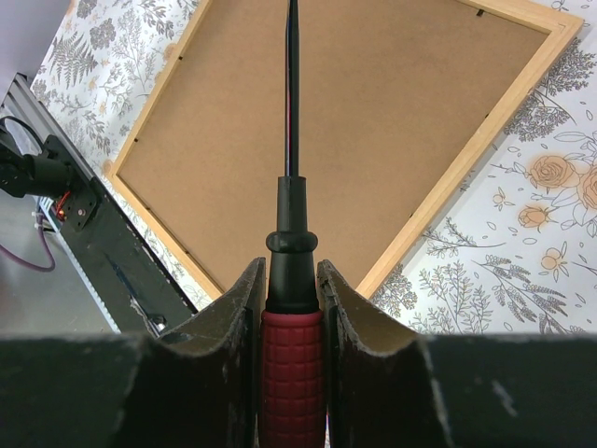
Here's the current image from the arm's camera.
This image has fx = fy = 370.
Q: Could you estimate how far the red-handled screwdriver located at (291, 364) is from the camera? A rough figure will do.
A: About 10 cm.
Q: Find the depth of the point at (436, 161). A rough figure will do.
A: About 33 cm.
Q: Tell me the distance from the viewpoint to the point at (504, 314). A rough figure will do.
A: About 30 cm.
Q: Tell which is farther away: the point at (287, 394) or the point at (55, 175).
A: The point at (55, 175).
